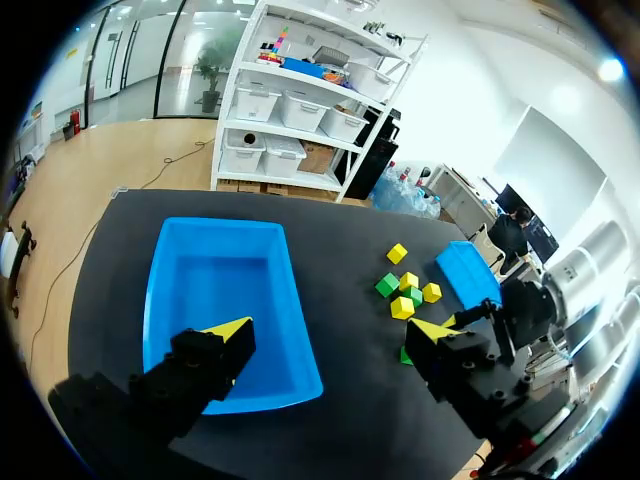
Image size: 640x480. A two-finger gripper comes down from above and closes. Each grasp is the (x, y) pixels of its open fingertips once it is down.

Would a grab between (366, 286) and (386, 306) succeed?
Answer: No

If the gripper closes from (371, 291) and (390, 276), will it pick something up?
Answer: Yes

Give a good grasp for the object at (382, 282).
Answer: [[376, 277], [394, 296]]

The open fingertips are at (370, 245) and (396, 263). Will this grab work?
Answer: No

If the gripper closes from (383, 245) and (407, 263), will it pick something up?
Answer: Yes

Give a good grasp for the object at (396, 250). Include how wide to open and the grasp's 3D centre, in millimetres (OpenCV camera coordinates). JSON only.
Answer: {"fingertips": [[387, 248], [402, 264]], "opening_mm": 50, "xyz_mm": [148, 27, 463]}

